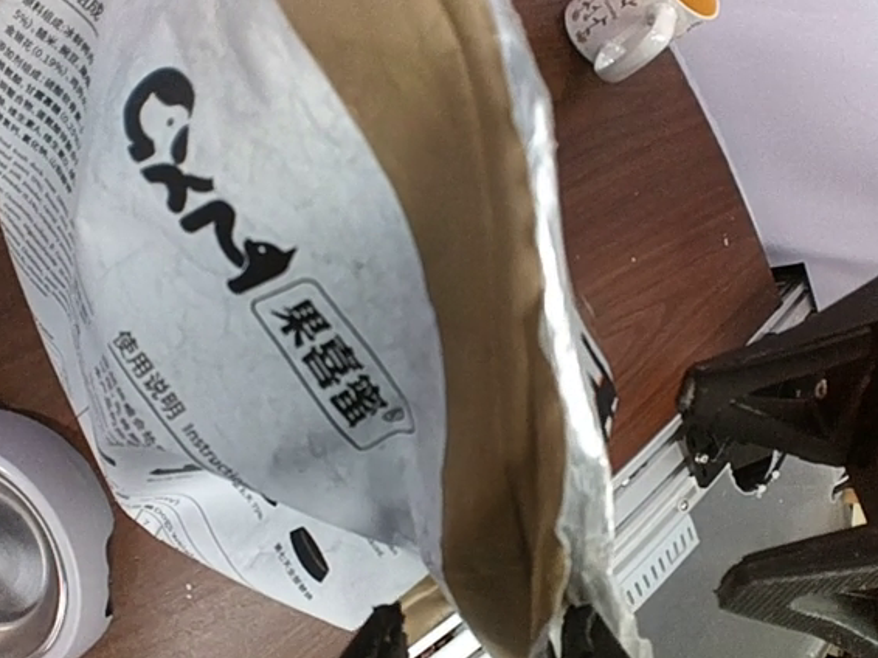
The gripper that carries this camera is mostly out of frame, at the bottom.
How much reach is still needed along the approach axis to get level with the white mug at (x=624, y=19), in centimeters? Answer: Close to 38cm.
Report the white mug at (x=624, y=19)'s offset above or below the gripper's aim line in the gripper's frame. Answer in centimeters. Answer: You'd move 19cm up.
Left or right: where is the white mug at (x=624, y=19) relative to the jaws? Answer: The answer is right.
